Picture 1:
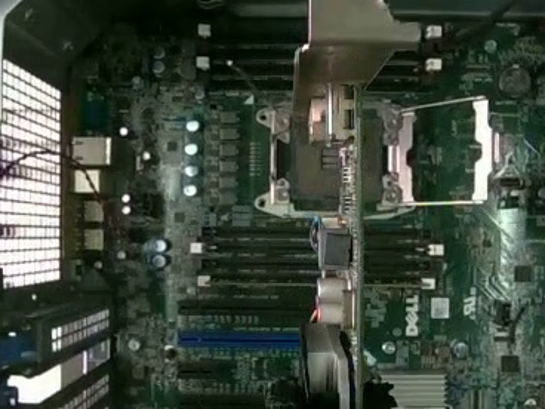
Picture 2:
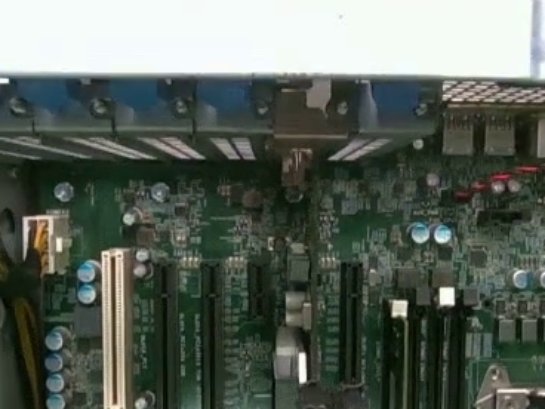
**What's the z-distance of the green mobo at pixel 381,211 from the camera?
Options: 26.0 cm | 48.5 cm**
26.0 cm

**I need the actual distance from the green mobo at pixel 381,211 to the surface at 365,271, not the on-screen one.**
2.8 cm

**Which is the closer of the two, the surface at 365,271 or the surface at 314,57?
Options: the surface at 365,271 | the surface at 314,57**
the surface at 314,57

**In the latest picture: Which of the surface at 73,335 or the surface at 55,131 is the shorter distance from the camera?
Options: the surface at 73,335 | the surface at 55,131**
the surface at 55,131

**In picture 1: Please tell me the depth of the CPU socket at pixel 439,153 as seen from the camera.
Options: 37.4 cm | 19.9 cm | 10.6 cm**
37.4 cm

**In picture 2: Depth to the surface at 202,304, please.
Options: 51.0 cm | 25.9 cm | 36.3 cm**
25.9 cm

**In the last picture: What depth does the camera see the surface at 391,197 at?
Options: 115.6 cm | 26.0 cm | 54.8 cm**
26.0 cm

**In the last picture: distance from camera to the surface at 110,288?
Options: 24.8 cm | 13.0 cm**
24.8 cm

